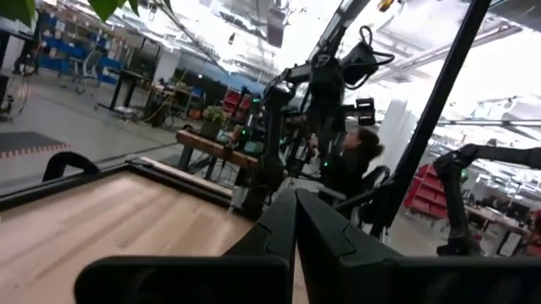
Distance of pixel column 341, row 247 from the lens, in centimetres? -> 6.2 cm from the camera.
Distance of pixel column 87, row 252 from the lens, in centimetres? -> 39.5 cm from the camera.
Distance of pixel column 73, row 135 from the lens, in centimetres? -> 364.7 cm from the camera.
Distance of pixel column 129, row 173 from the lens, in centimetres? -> 75.1 cm from the camera.
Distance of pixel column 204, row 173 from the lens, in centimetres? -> 266.3 cm from the camera.
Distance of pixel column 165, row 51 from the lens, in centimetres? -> 559.2 cm from the camera.
